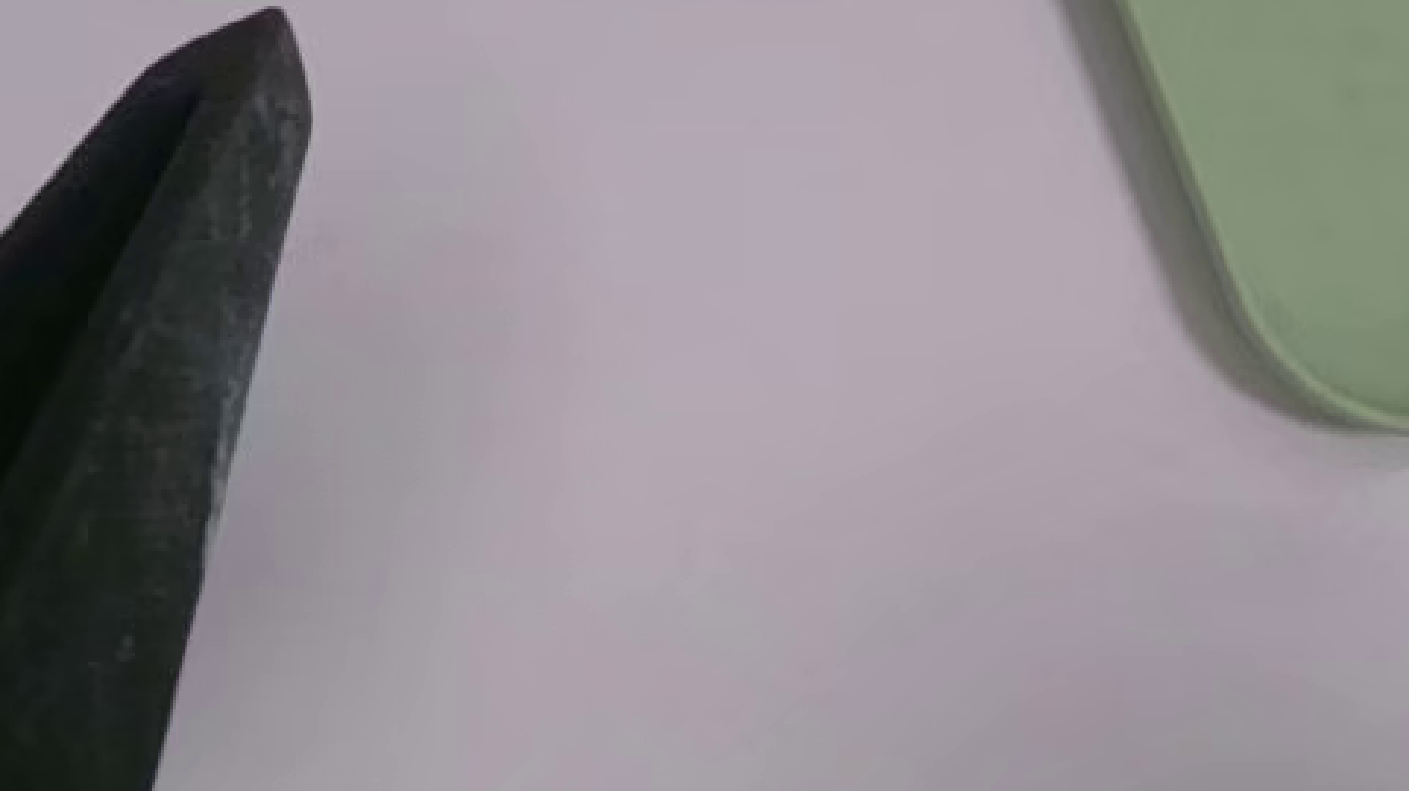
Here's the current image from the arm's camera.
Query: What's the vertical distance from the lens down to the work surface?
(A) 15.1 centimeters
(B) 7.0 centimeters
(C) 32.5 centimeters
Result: C
